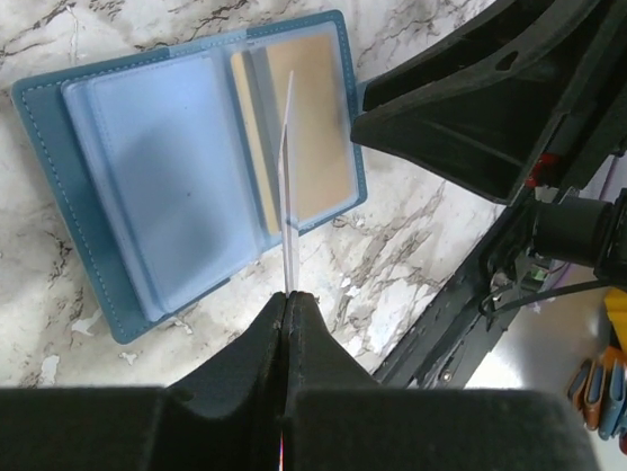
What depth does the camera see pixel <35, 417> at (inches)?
1.3 in

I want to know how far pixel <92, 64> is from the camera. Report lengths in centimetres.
16.6 cm

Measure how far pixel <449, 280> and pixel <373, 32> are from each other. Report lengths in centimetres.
20.8 cm

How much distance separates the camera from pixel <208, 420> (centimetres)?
4.3 cm

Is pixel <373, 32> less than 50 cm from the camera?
Yes

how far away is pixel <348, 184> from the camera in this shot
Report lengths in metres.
0.275 m

